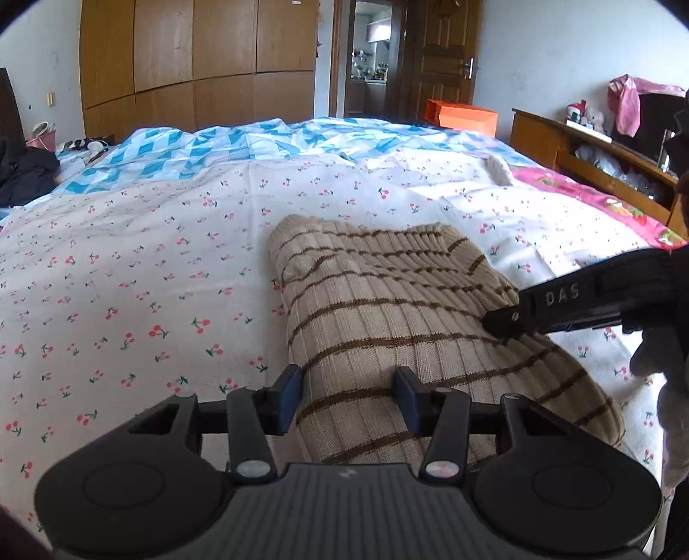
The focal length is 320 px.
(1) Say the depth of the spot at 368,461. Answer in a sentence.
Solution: The spot at 368,461 sits 12.3 centimeters from the camera.
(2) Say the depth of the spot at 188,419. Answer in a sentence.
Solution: The spot at 188,419 sits 7.6 centimeters from the camera.
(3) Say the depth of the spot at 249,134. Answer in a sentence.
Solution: The spot at 249,134 sits 66.7 centimeters from the camera.
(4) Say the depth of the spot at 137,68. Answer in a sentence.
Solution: The spot at 137,68 sits 133.4 centimeters from the camera.
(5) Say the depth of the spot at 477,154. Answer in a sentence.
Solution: The spot at 477,154 sits 73.5 centimeters from the camera.
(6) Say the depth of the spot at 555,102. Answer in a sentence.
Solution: The spot at 555,102 sits 141.2 centimeters from the camera.
